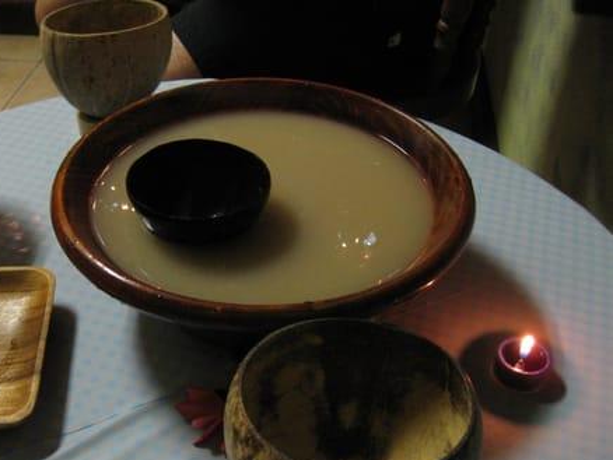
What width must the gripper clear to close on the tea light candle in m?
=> around 0.035 meters
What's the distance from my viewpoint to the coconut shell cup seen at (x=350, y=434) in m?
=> around 0.651 meters
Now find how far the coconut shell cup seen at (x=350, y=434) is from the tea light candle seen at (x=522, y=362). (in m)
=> around 0.134 meters
